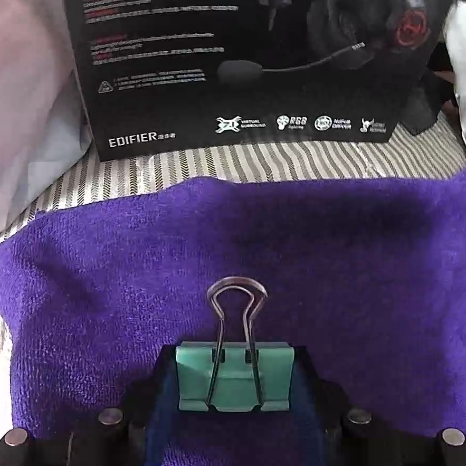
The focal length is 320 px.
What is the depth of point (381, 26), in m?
0.127
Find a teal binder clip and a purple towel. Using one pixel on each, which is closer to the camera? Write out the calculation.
Teal binder clip: pixel (228, 378), depth ≈ 10.9 cm
Purple towel: pixel (378, 273), depth ≈ 15.0 cm
Compare the depths: 10.9 < 15.0
Closer: teal binder clip
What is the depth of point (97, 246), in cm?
11.9
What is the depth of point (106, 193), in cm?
17.3
